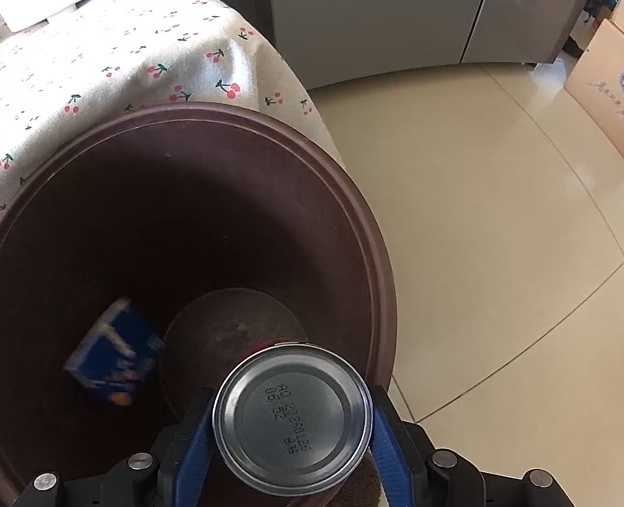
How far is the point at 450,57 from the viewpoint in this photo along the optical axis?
0.577 m

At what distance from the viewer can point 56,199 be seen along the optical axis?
0.613ft

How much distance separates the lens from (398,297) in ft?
1.444

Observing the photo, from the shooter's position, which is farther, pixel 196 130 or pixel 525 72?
pixel 525 72

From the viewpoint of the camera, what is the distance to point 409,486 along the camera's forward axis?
0.064 meters

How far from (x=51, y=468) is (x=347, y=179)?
24.3 cm

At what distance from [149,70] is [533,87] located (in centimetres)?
90.0

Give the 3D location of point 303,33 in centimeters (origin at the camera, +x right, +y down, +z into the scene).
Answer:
(-0.7, -32.4, 42.3)

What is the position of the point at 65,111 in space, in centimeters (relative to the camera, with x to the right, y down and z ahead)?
(-14.9, -9.7, 15.9)

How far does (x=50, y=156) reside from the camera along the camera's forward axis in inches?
6.68

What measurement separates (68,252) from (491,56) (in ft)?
2.798

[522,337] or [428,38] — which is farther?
[428,38]

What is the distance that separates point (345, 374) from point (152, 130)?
0.623 feet

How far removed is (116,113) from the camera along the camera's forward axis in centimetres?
18.4

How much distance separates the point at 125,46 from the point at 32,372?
0.801 ft

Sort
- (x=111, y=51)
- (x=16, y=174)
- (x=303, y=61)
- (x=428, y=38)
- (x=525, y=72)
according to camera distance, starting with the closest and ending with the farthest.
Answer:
(x=16, y=174) → (x=111, y=51) → (x=303, y=61) → (x=428, y=38) → (x=525, y=72)

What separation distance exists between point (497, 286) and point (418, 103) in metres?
0.368

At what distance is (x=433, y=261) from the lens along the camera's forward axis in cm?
46.3

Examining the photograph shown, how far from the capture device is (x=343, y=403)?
9.9 centimetres

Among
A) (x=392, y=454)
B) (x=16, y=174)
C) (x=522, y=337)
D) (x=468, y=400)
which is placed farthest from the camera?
(x=522, y=337)

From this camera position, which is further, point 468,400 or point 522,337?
point 522,337

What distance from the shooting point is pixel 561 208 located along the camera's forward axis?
20.53 inches

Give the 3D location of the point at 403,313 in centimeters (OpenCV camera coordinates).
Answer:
(12.2, 7.7, 43.2)
